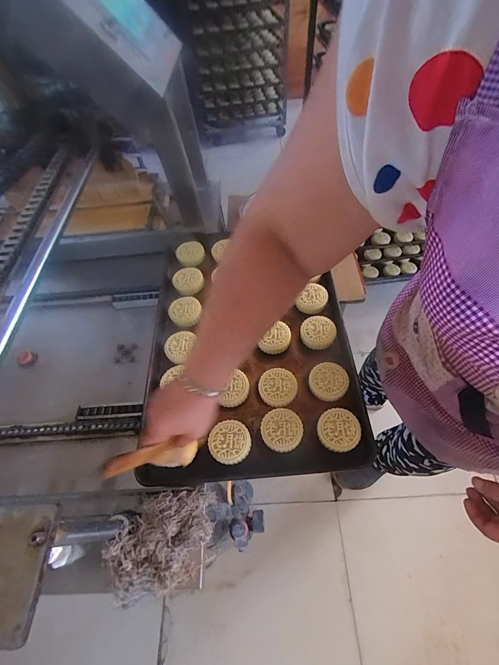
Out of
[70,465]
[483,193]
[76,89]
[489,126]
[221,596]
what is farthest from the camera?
[221,596]

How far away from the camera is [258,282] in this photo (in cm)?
33.1

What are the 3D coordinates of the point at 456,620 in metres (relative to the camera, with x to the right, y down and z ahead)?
(0.634, 0.882, 0.817)

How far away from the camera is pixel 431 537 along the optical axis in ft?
3.078

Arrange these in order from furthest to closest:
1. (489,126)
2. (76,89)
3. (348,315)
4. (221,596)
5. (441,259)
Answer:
(348,315)
(221,596)
(76,89)
(441,259)
(489,126)

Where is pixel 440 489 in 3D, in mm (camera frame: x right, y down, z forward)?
(698, 576, 995)

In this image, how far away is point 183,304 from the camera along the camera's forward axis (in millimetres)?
659

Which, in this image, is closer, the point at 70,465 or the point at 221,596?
the point at 70,465

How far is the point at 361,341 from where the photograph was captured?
135.2 cm

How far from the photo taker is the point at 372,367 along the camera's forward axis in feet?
2.694

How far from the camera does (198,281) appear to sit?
69.5 centimetres

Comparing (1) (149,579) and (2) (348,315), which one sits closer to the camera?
(1) (149,579)

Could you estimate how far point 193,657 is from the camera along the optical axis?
829 mm

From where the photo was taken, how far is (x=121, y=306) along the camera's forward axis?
736 mm

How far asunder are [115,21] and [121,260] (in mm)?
483

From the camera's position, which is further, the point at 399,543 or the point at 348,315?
the point at 348,315

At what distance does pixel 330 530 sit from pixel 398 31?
1.206m

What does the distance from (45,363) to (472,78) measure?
838 mm

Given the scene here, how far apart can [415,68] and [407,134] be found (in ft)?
0.107

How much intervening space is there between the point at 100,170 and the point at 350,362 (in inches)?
32.67

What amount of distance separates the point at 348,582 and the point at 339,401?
2.681 feet

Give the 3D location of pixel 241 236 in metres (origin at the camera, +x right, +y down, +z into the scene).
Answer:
(-0.008, -0.104, 0.321)

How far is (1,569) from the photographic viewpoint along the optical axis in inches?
10.99
